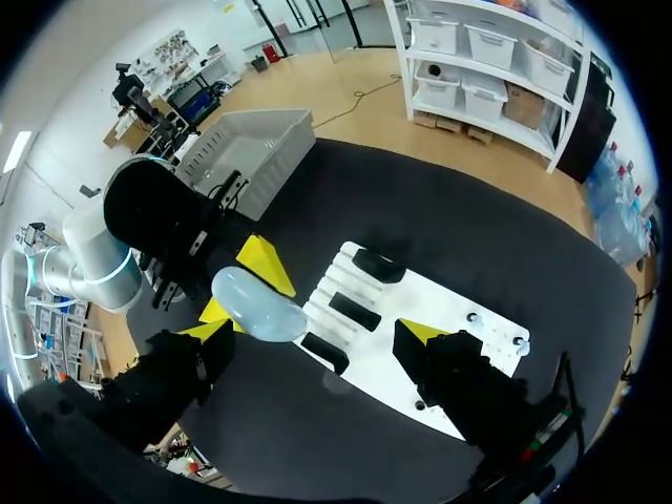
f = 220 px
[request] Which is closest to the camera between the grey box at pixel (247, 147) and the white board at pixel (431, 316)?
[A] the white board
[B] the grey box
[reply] [A] the white board
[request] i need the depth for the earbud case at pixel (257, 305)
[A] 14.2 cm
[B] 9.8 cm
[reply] [B] 9.8 cm
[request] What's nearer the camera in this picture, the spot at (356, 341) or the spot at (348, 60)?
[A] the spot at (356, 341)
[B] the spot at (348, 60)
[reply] [A] the spot at (356, 341)
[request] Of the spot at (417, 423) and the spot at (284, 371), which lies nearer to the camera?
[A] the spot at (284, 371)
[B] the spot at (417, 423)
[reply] [B] the spot at (417, 423)
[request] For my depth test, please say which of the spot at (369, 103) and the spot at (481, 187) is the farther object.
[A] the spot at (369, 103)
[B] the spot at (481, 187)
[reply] [A] the spot at (369, 103)
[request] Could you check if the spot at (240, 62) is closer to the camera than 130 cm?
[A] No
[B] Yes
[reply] [A] No
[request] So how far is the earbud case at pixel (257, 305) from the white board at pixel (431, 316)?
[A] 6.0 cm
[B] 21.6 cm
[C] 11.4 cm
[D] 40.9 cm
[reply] [B] 21.6 cm
